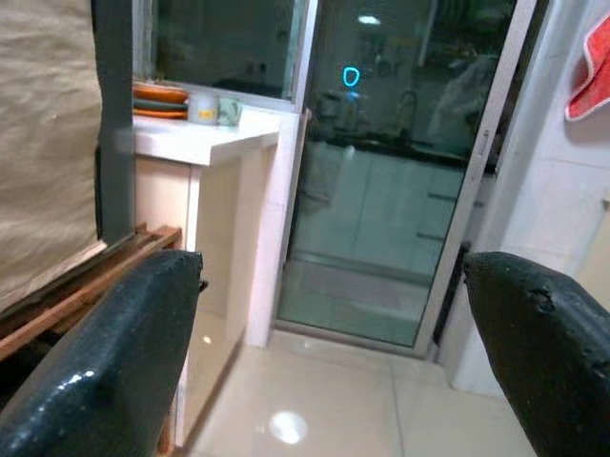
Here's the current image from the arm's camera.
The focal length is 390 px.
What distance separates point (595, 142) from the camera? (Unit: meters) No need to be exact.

0.94m

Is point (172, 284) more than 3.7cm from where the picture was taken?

Yes

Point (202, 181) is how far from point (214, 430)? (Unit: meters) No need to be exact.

0.69m

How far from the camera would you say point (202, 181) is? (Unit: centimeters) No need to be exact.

71cm

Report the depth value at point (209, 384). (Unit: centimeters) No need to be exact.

100cm

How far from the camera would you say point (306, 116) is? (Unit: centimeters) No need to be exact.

113cm

